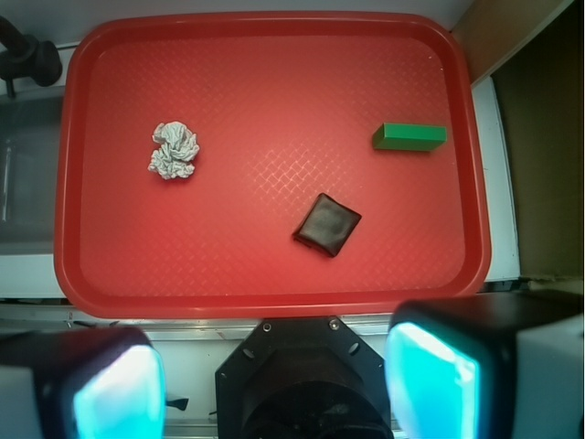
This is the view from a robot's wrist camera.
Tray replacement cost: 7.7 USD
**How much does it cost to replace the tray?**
7.7 USD

**depth from camera for the white paper @ <175, 150>
[millimeters] Format: JSON**
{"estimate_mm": 270}

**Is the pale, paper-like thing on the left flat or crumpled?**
Crumpled into a ball

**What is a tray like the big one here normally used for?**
It is normally used for carrying or holding food and other items.

**how far is the white paper @ <175, 150> from the red tray @ <275, 297> in real life
[millimeters] Format: JSON**
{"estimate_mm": 163}

**the depth at the black squarish block @ <327, 224> (millimeters)? Format: JSON**
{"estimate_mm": 274}

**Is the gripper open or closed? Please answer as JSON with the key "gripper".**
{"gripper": "open"}

**What's the depth to the red tray @ <275, 297> (millimeters)? Format: JSON**
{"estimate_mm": 281}

